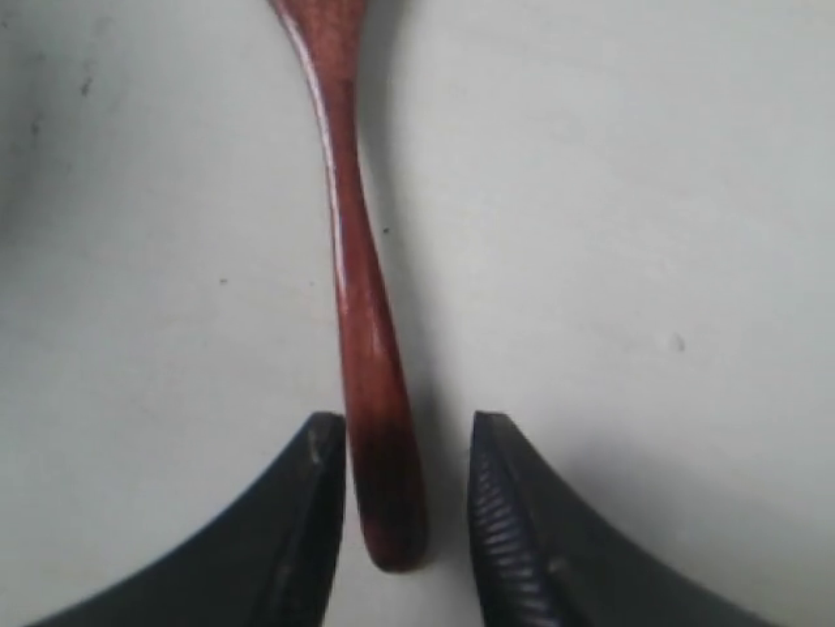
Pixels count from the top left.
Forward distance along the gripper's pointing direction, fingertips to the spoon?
2 inches
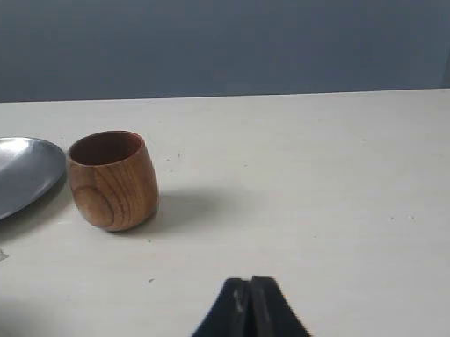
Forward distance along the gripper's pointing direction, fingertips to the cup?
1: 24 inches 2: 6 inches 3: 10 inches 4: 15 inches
3: 10 inches
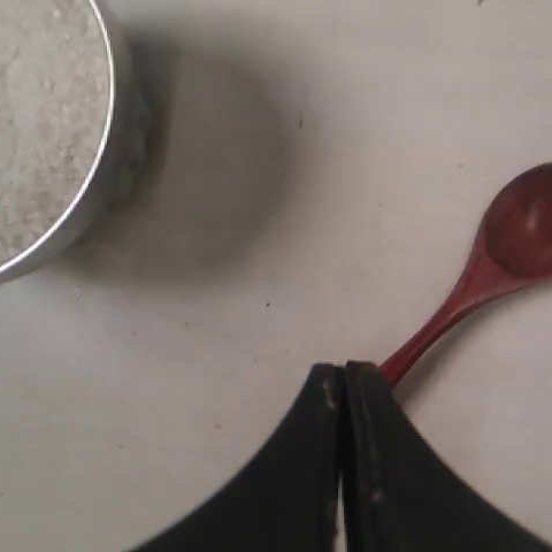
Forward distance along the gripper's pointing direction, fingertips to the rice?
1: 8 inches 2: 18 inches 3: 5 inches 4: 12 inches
3: 5 inches
